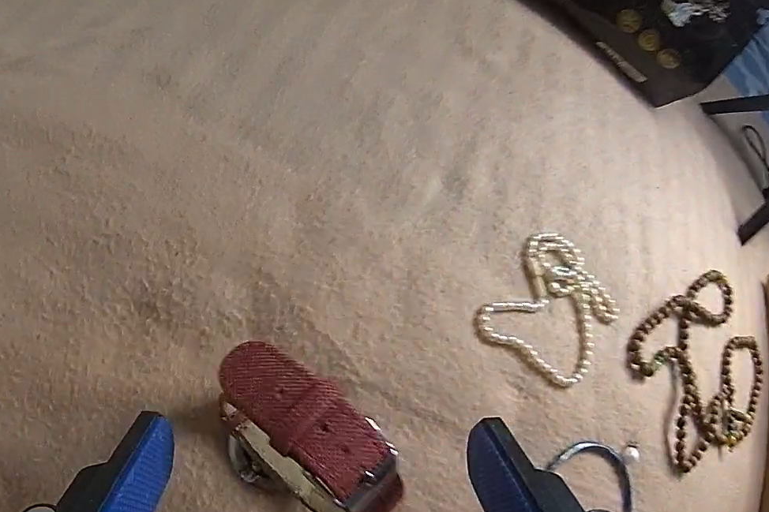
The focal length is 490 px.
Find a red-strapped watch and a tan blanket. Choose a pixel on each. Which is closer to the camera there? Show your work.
Red-strapped watch: pixel (298, 439), depth ≈ 11.0 cm
Tan blanket: pixel (188, 101), depth ≈ 17.8 cm
Comparison: 11.0 < 17.8
Closer: red-strapped watch
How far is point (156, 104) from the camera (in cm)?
17.4
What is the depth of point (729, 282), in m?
0.26
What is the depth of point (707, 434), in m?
0.21
